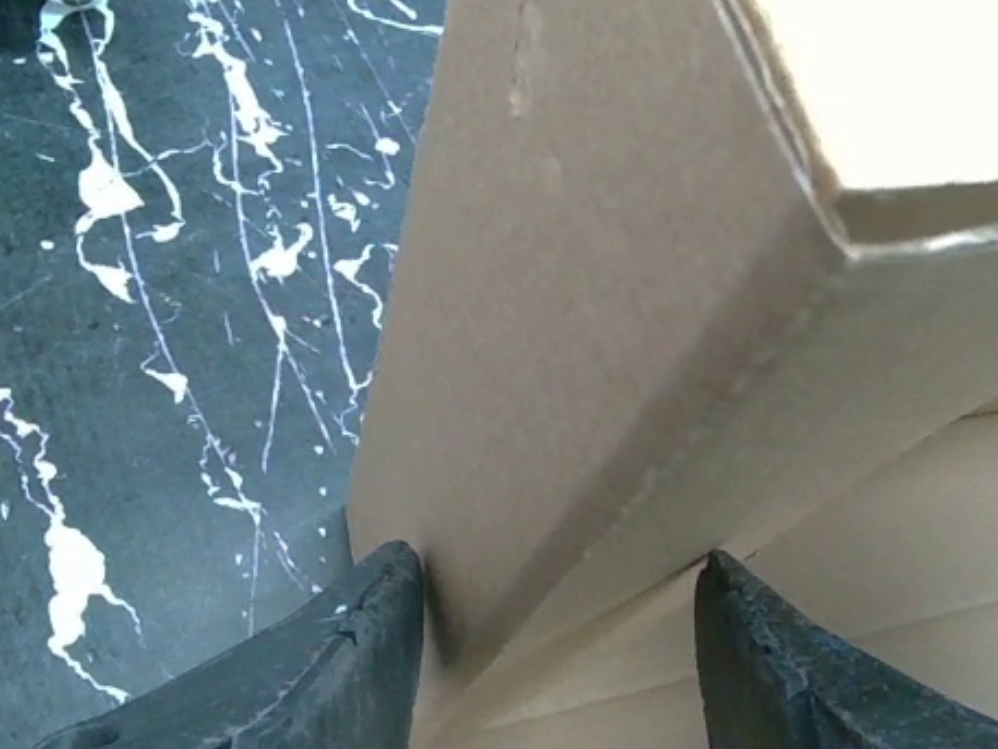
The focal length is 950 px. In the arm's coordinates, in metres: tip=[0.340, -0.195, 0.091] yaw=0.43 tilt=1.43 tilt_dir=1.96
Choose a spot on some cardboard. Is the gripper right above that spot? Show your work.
Cardboard: at (758, 260)
Going straight down, the gripper lands at: (555, 573)
Gap right in the image ≈ -0.010 m, ignoring height (the point only appears right of the landing spot because of the viewpoint)
Gap up in the image ≈ -0.016 m, ignoring height (the point only appears above the landing spot because of the viewpoint)
Image right, in the arm's axes = (cos(yaw), sin(yaw)) = (cos(0.43), sin(0.43)) = (0.909, 0.417)
Image up, in the arm's axes = (-sin(yaw), cos(yaw)) = (-0.417, 0.909)
Move = gap right · image right + gap up · image up = -0.010 · (0.909, 0.417) + (-0.016) · (-0.417, 0.909) = (-0.002, -0.019) m
Target = tip + move = (0.340, -0.195) + (-0.002, -0.019) = (0.338, -0.214) m
Distance to move = √((-0.002)² + (-0.019)²) = 0.019 m
Lined up (within 0.02 m)? 0.019 < 0.02, so yes
